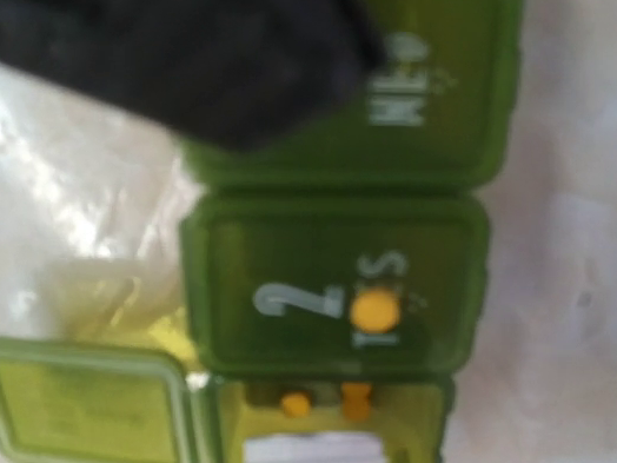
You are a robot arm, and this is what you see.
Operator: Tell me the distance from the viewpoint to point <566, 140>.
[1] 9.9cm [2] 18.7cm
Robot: [1]
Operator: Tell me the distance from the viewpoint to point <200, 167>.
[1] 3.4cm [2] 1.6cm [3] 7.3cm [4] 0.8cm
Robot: [3]
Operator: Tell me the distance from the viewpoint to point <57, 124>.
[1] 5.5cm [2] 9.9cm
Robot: [2]
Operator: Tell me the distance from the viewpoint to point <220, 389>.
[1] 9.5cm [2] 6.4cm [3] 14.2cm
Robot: [1]
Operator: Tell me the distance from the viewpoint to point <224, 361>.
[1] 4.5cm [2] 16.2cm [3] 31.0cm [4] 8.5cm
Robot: [4]
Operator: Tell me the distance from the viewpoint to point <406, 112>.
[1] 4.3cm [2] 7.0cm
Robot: [2]
